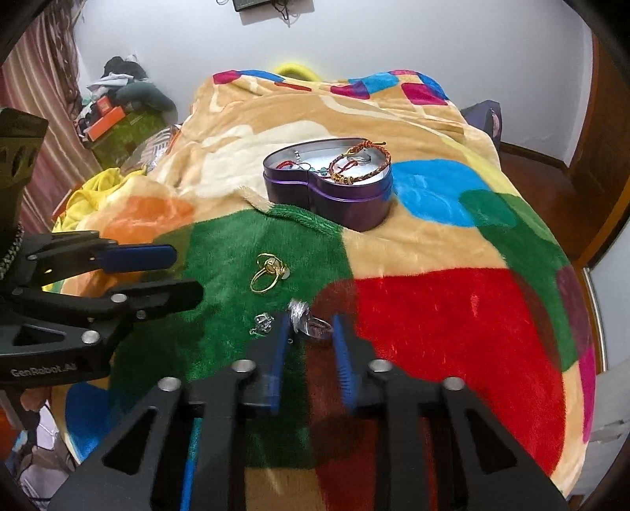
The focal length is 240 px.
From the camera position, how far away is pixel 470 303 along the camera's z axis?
0.353 ft

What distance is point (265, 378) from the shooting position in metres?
0.073

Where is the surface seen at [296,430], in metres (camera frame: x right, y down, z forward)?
(-0.005, 0.076, 0.089)

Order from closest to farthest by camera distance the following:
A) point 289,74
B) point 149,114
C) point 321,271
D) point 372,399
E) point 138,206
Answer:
point 372,399
point 321,271
point 138,206
point 289,74
point 149,114

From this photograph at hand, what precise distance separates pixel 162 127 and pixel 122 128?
1.306 feet

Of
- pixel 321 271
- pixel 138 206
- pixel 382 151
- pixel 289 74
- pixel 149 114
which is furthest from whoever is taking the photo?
pixel 149 114

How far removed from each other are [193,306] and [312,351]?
2.66 inches

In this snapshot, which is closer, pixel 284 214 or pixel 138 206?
pixel 284 214

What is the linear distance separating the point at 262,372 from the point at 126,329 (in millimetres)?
66

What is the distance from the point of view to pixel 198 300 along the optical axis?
0.400 ft

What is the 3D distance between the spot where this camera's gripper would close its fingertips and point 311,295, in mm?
17

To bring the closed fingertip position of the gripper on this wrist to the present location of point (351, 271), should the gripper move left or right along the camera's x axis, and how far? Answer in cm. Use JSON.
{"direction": "right", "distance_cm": 2.4}

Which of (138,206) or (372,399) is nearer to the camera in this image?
(372,399)

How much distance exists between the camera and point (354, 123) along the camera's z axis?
277 mm

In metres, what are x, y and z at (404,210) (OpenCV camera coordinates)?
(0.073, -0.037, 0.169)

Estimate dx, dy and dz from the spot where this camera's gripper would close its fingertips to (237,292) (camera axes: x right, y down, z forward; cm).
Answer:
(-4.3, -1.7, 1.2)

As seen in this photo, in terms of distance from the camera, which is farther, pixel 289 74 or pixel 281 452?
pixel 289 74

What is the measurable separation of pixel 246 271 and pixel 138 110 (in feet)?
5.954

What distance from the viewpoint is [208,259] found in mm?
165

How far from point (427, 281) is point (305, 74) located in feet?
4.704

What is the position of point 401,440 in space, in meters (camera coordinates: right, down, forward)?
(0.024, 0.045, 0.045)

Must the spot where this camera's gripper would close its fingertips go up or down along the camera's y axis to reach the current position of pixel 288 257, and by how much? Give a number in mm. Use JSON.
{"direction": "up", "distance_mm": 38}

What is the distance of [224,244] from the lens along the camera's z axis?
0.566 ft

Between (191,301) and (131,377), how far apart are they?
65mm

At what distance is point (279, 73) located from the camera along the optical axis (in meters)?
1.097

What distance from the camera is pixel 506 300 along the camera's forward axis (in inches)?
4.07

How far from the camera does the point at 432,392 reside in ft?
0.205
